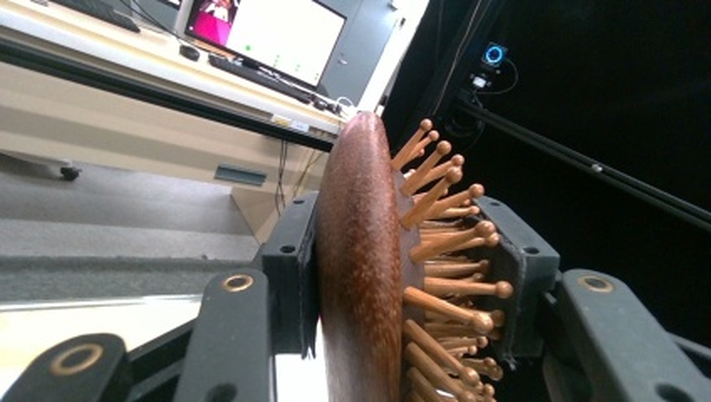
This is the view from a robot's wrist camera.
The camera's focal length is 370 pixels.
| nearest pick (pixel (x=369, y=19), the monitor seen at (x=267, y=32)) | the monitor seen at (x=267, y=32) |
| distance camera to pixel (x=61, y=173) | 5.2 feet |
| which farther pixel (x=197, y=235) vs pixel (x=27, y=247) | pixel (x=197, y=235) |
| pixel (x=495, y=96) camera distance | 4.6 feet |
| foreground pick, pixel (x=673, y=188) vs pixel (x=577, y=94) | pixel (x=673, y=188) |
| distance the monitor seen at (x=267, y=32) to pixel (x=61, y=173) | 3.6 feet |
